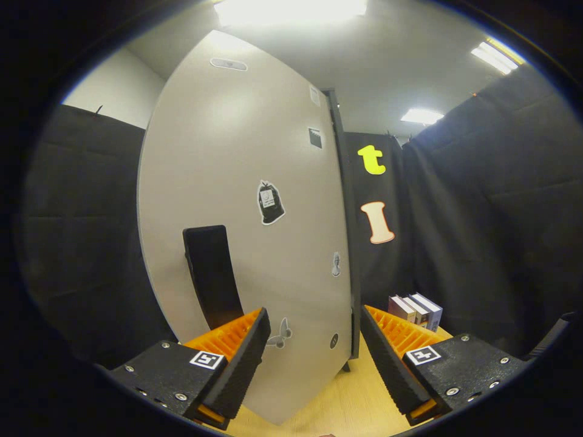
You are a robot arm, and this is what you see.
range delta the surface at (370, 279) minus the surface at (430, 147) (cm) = 22.7
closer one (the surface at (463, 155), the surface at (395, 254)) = surface at (463, 155)
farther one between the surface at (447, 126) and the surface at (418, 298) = surface at (447, 126)
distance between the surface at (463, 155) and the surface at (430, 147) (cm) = 24.5
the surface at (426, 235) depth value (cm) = 85.9
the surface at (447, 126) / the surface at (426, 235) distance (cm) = 68.1
